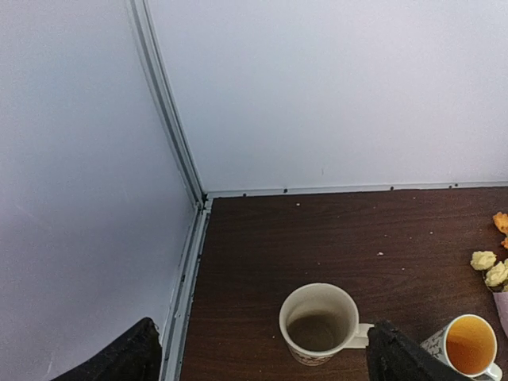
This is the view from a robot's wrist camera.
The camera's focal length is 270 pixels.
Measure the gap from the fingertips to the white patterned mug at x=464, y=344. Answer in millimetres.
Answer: 390
